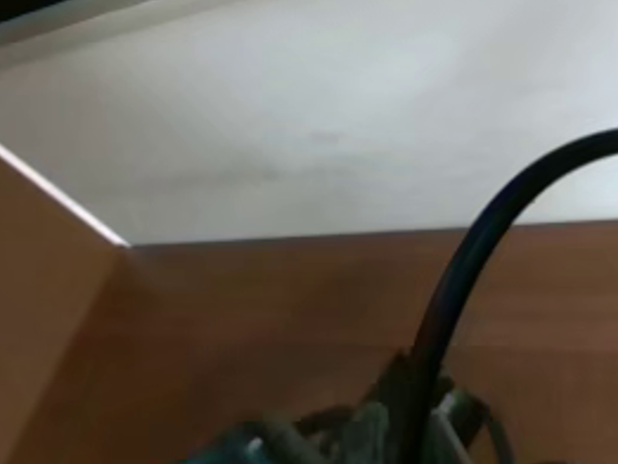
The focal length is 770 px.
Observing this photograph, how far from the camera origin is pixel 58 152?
1052 millimetres

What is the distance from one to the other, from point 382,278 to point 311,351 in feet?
0.379

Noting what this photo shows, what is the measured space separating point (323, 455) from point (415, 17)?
1.207 ft

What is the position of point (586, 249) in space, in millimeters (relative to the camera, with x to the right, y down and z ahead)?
(284, 18, 762)

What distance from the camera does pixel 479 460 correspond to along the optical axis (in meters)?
0.698

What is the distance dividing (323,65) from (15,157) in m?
0.568

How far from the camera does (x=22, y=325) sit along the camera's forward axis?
3.662 ft

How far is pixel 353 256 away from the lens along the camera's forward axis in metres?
0.949

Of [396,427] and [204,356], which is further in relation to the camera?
[204,356]

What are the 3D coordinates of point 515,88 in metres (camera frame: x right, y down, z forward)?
(0.183, -0.127, 0.656)

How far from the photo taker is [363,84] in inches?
28.51

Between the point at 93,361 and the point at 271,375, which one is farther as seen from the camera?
the point at 93,361

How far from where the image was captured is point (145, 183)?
1.050 m

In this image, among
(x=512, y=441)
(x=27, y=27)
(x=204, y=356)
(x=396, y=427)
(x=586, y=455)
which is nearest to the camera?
(x=396, y=427)

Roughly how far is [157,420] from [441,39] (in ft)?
1.935

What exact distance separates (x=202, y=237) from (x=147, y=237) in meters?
0.107

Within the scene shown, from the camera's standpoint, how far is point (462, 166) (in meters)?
0.782

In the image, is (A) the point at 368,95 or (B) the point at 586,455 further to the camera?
(A) the point at 368,95

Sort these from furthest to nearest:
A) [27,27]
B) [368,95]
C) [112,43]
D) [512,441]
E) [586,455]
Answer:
[27,27], [112,43], [368,95], [512,441], [586,455]

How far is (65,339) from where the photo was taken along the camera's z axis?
1161mm

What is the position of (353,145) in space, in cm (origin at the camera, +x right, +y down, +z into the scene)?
(5.0, -9.3, 81.5)

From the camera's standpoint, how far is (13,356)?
3.620 feet

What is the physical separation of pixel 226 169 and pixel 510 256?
1.167 ft
